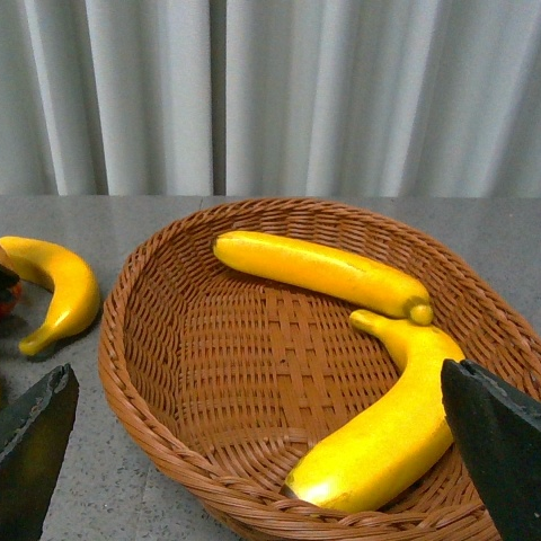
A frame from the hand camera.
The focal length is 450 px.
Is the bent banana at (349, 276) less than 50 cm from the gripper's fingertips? yes
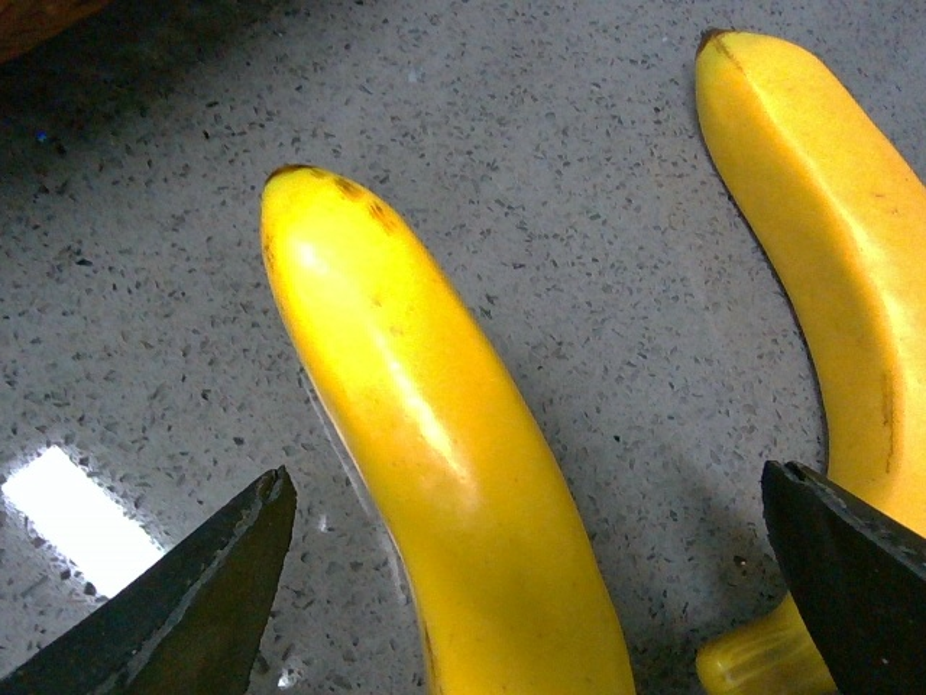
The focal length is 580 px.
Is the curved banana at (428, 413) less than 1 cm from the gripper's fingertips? no
